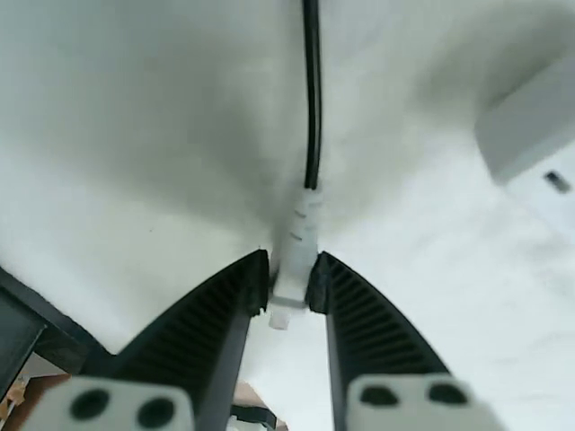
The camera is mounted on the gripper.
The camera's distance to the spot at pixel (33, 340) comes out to 19 cm.
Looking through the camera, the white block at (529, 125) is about 9 cm away.
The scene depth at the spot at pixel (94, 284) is 17 cm.
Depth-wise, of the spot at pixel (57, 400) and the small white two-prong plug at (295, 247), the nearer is the spot at pixel (57, 400).
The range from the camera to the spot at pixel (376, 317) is 10 cm.
